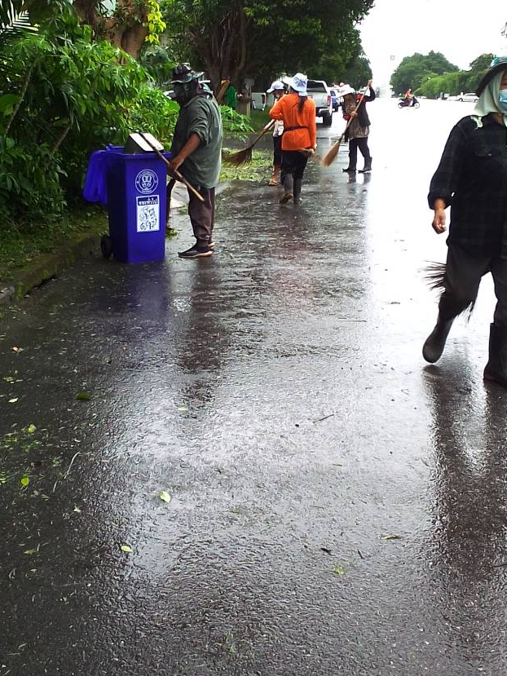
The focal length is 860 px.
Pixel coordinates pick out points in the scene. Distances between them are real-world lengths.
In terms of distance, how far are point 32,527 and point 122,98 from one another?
654cm

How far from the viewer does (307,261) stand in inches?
354

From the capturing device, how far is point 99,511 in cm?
369

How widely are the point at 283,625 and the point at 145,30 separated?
1076 centimetres

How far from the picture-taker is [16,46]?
8.06 metres

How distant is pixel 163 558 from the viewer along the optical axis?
3.35 metres

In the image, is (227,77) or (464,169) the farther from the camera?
(227,77)

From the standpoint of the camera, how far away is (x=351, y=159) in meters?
16.8

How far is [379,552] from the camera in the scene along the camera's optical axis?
3.43m

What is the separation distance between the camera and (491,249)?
206 inches

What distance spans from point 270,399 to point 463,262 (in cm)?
149

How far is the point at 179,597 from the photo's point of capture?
3109 millimetres

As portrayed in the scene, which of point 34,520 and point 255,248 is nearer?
point 34,520

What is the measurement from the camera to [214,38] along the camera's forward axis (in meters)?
37.8

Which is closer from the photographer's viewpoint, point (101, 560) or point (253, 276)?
point (101, 560)

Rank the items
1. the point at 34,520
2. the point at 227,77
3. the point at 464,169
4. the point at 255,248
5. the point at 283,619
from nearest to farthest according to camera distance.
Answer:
the point at 283,619 < the point at 34,520 < the point at 464,169 < the point at 255,248 < the point at 227,77

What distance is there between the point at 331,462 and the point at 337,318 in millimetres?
2684

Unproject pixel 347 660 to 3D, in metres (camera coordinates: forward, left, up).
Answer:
(2.80, -0.30, -1.02)

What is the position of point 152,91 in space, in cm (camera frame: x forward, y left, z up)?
(1070, 128, 313)

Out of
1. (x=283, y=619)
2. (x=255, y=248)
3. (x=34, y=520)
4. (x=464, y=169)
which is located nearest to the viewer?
(x=283, y=619)

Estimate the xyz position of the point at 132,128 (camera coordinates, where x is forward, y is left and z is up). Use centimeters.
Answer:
(988, 142, 245)

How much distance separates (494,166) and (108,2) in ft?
18.0

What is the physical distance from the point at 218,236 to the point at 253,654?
7.96 metres
